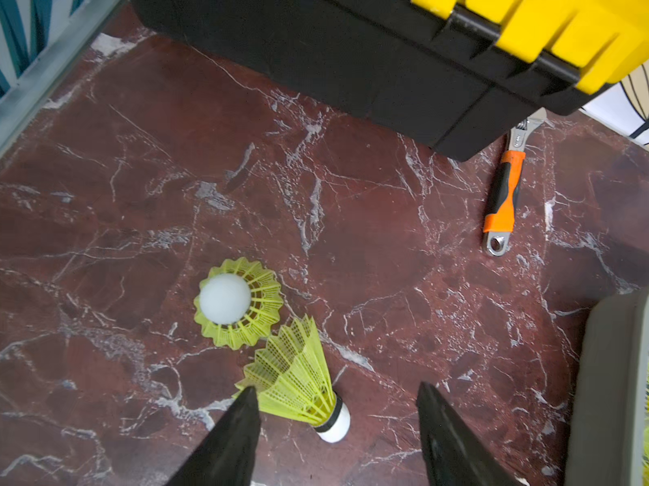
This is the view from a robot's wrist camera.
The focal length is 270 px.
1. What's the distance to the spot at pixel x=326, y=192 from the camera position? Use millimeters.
Its depth is about 249 mm.
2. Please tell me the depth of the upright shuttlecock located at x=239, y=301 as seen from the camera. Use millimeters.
The depth is 150 mm.
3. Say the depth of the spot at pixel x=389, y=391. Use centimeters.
Close to 22.2 cm.
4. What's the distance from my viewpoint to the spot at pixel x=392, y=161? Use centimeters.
I'd estimate 26.9 cm.
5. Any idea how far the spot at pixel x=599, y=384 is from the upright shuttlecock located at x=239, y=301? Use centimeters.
Roughly 31.0 cm in a straight line.
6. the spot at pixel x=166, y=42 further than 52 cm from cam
no
